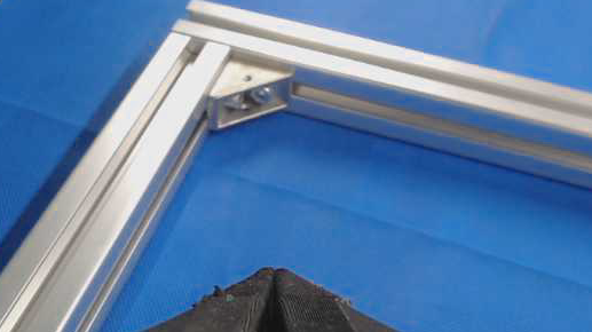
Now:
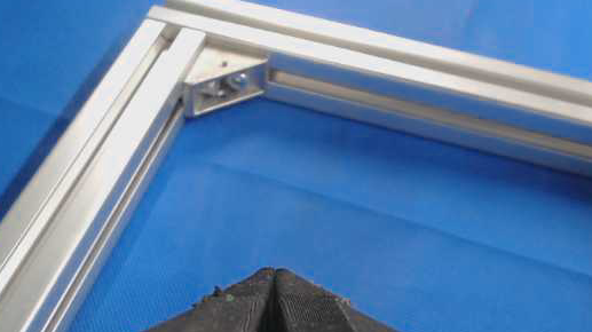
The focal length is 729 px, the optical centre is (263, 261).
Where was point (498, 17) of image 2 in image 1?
[517, 34]
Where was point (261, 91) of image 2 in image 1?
[284, 104]
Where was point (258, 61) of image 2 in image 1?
[282, 75]
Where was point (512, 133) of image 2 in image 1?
[532, 149]
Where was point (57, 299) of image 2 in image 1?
[86, 307]
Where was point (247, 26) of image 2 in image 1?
[271, 41]
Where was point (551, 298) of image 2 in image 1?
[570, 313]
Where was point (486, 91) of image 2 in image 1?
[506, 107]
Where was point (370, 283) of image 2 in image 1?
[391, 296]
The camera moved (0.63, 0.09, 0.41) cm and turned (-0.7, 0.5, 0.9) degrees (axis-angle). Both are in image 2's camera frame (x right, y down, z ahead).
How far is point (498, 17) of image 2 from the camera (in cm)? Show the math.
Match in image 1: (517, 34)
Lens distortion: small
Without the rotation = (517, 34) rotated by (0.7, -0.5, -0.9) degrees = (507, 21)
Parallax in x = 507 - 498 = 9 px, too small to triangulate
Depth by eye ≈ 39.0 cm
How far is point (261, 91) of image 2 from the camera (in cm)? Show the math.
Match in image 1: (284, 104)
Lens distortion: small
Without the rotation = (284, 104) rotated by (0.7, -0.5, -0.9) degrees = (275, 94)
Parallax in x = 275 - 261 = 14 px
Pixels from centre = 275 - 263 = 12 px
Depth = (focal length * move right - pixels from centre * move ahead) / parallax = (729 * 0.63 - 12 * 0.41) / 14 = (459.27 - 4.92) / 14 = 454.35 / 14 = 32.5 cm
